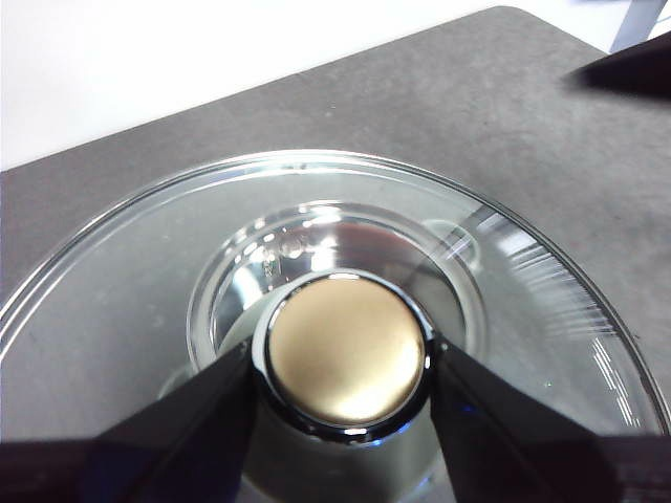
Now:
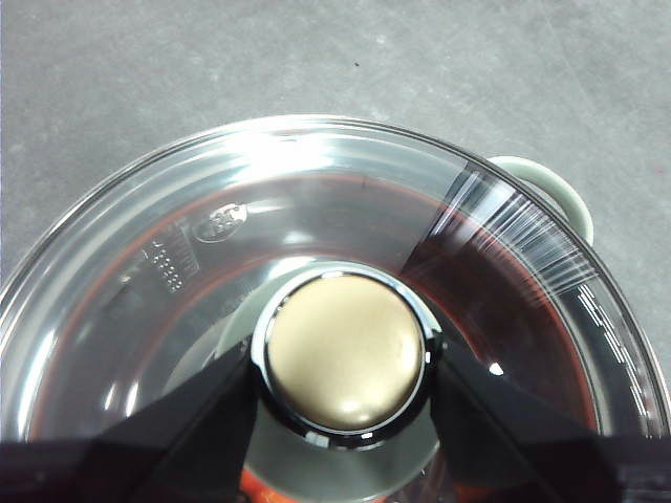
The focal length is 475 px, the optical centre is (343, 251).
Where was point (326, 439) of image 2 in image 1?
moved
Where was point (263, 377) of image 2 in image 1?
on the gripper
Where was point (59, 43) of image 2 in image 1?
[200, 163]
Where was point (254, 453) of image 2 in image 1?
on the gripper
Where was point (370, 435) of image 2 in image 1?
moved
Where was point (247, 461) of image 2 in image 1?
on the gripper
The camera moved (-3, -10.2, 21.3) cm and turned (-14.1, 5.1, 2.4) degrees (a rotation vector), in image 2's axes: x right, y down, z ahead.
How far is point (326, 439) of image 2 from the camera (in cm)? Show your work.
Same point in image 1: it moved, so can't triangulate
Depth by eye ≈ 10.3 cm
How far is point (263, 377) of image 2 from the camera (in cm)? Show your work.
Same point in image 1: it moves with the camera, so can't triangulate
Depth by eye ≈ 10.3 cm
